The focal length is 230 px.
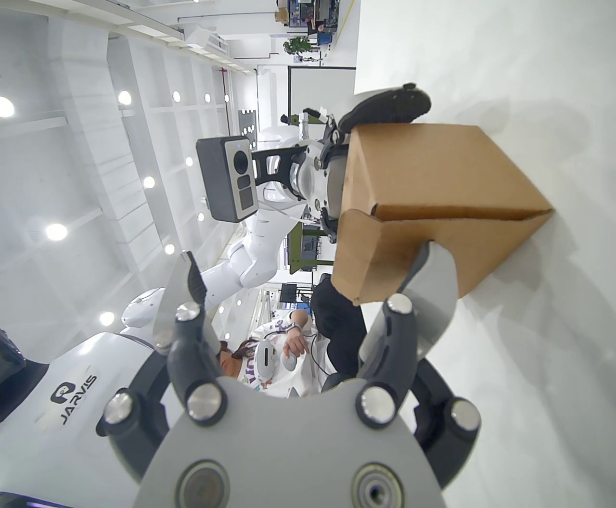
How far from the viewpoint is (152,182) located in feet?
15.073

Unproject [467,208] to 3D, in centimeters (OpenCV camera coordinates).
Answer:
(6.7, -1.3, 9.4)

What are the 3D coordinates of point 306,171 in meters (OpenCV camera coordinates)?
(0.000, -0.063, 0.214)

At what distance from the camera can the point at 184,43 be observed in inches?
161.00

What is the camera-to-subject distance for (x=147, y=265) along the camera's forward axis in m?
4.533

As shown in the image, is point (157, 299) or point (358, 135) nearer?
point (358, 135)

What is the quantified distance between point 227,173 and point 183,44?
583.9 cm

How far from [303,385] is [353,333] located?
334 millimetres

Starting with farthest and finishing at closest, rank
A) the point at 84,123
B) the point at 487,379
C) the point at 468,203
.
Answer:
the point at 84,123 → the point at 487,379 → the point at 468,203

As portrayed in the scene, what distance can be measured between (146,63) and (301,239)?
5.331 meters

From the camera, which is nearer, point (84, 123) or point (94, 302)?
point (84, 123)

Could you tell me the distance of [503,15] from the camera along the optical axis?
0.108m

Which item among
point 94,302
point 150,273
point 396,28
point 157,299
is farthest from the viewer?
point 150,273

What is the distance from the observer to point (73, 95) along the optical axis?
10.161 ft

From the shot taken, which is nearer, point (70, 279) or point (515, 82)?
point (515, 82)

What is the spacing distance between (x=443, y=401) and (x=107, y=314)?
545.4 centimetres

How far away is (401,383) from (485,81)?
169 mm

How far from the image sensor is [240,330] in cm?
550.6

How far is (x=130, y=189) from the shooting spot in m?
4.210

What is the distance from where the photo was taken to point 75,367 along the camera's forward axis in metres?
0.336

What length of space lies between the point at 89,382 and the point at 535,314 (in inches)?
20.56

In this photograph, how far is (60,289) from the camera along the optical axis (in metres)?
3.275

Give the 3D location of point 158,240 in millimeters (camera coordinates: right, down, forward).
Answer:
(-3183, 39, 4828)
